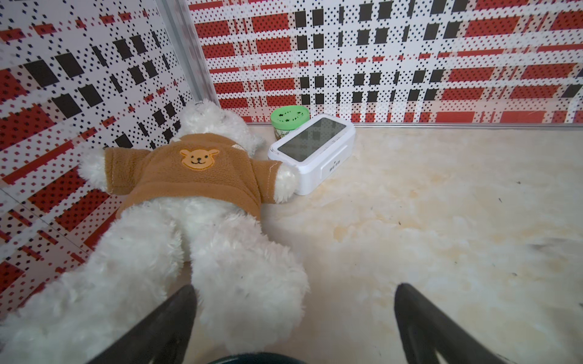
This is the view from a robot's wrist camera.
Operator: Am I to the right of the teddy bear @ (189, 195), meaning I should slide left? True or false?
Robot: True.
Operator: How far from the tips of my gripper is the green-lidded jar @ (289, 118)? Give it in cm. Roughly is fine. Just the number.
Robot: 32
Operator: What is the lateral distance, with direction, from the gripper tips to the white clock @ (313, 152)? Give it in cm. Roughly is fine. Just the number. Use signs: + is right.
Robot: +3
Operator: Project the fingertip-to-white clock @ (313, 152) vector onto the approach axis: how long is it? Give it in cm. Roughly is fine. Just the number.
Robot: 21
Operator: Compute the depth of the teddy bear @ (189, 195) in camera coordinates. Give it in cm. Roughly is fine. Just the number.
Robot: 19
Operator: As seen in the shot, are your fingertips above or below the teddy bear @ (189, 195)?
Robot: Below.
